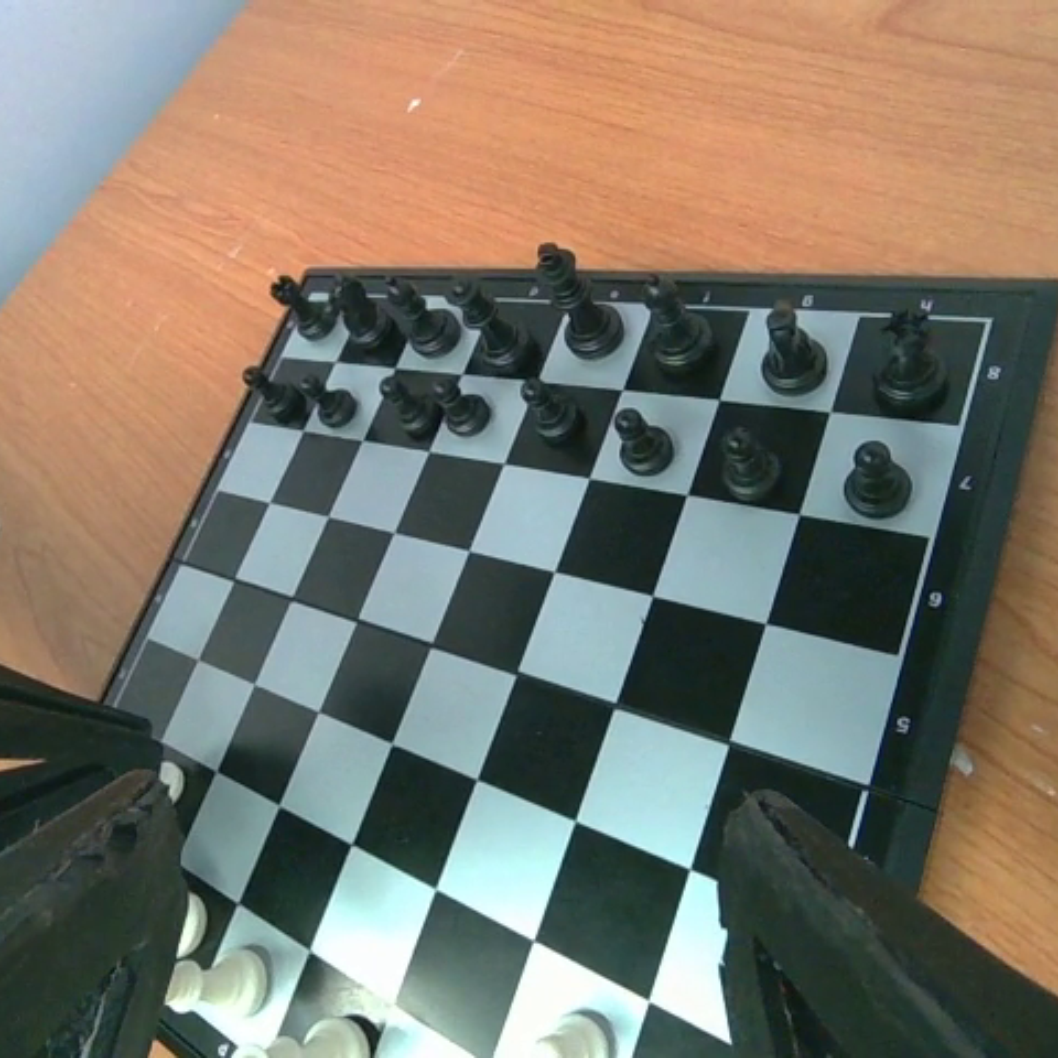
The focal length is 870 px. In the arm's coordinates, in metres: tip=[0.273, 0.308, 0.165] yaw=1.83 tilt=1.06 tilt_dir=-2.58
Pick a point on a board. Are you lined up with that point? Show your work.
Board: pixel (470, 684)
Spot straight below the gripper: (736, 907)
Error right in the picture ≈ -0.068 m
Error up in the picture ≈ 0.065 m
Picture right, in the arm's axes = (cos(yaw), sin(yaw)) = (cos(1.83), sin(1.83)) = (-0.256, 0.967)
Picture up, in the arm's axes = (-sin(yaw), cos(yaw)) = (-0.967, -0.256)
Move = error right × picture right + error up × picture up = -0.068 × (-0.256, 0.967) + 0.065 × (-0.967, -0.256) = (-0.045, -0.082) m
Goal = tip + move = (0.273, 0.308) + (-0.045, -0.082) = (0.228, 0.226) m
Length of the move = √((-0.045)² + (-0.082)²) = 0.094 m
Lined up (within 0.02 m)? 0.094 ≥ 0.02, so no
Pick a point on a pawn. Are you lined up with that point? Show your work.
Pawn: pixel (876, 486)
Spot straight below the gripper: (736, 907)
Error right in the picture ≈ 0.051 m
Error up in the picture ≈ 0.094 m
Picture right, in the arm's axes = (cos(yaw), sin(yaw)) = (cos(1.83), sin(1.83)) = (-0.256, 0.967)
Picture up, in the arm's axes = (-sin(yaw), cos(yaw)) = (-0.967, -0.256)
Move = error right × picture right + error up × picture up = 0.051 × (-0.256, 0.967) + 0.094 × (-0.967, -0.256) = (-0.104, 0.025) m
Goal = tip + move = (0.273, 0.308) + (-0.104, 0.025) = (0.169, 0.333) m
Length of the move = √((-0.104)² + 0.025²) = 0.107 m
Lined up (within 0.02 m)? 0.107 ≥ 0.02, so no
